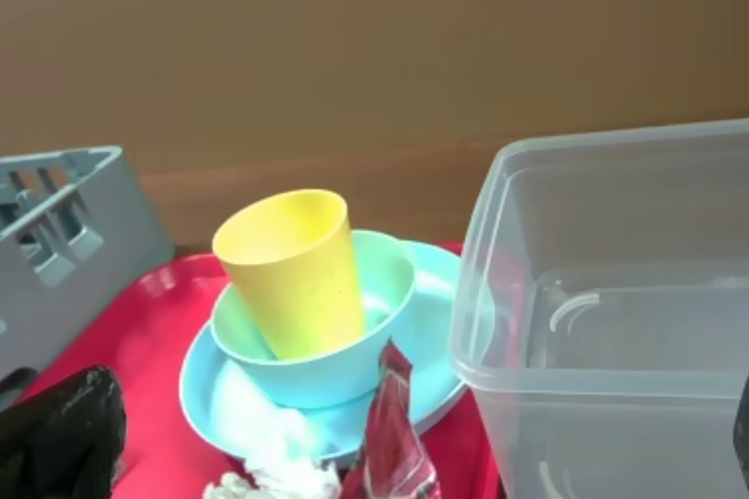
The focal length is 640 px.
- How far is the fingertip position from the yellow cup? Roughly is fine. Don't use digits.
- Twenty-three centimetres.
